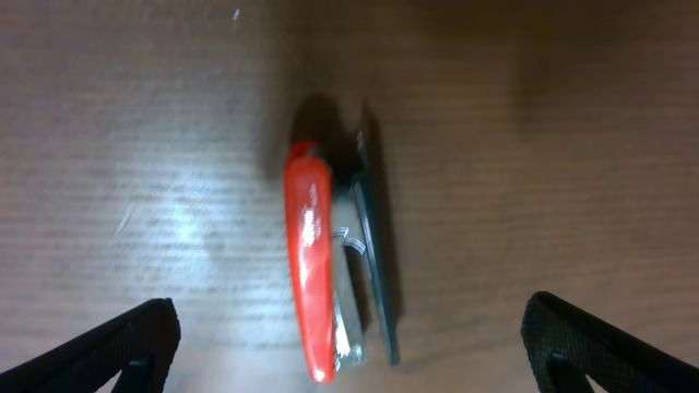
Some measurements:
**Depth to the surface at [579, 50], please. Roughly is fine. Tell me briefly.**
Around 13 centimetres.

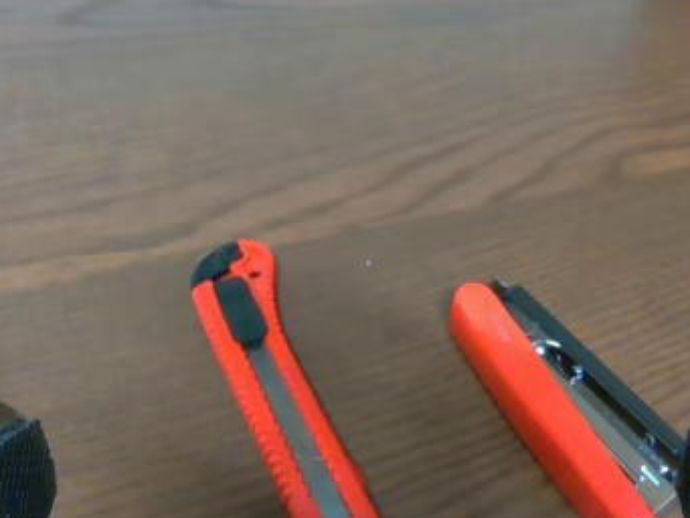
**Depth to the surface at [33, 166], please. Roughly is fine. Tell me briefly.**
Around 33 centimetres.

